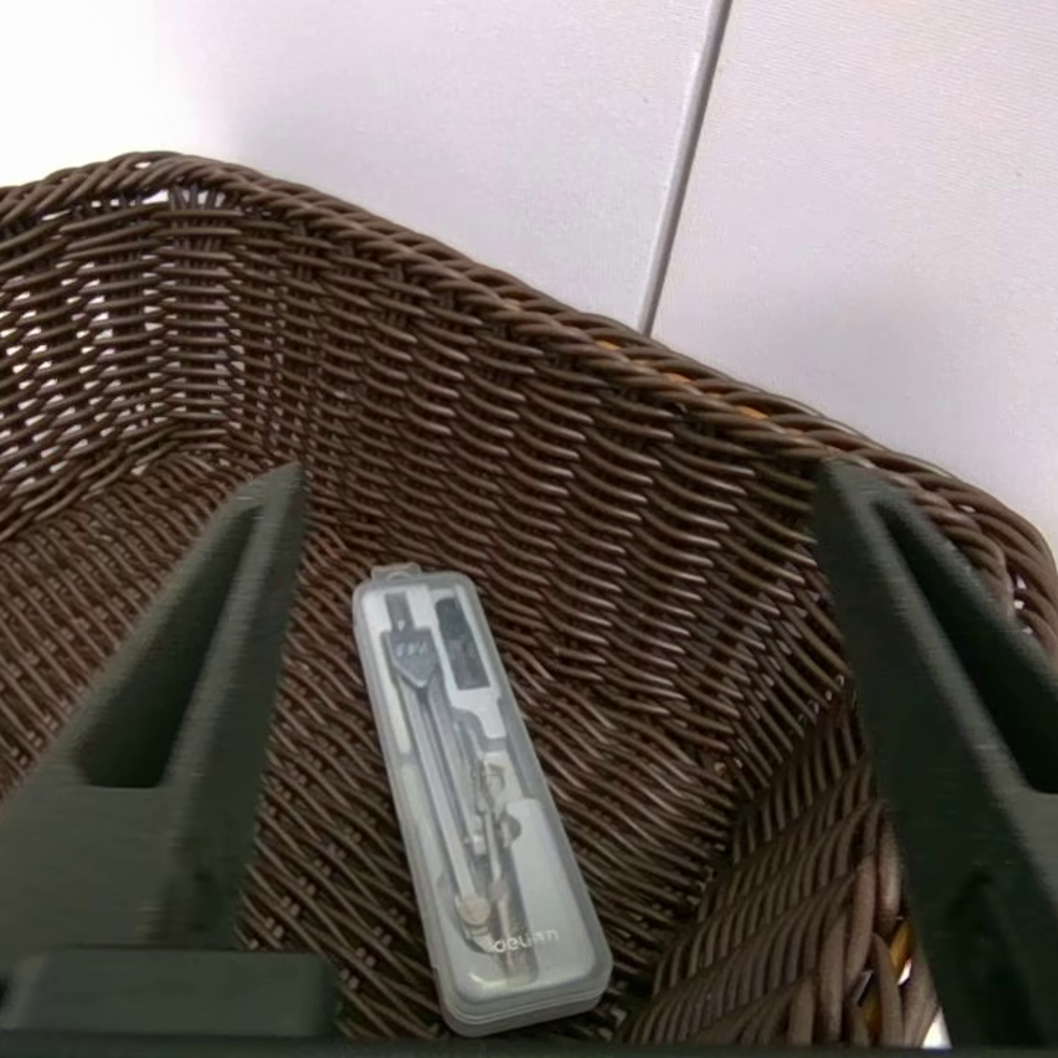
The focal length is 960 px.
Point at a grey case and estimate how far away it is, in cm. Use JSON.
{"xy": [476, 801], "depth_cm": 22.5}
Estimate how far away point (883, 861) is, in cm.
13.5
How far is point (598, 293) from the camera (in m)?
0.252
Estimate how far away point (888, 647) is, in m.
0.099
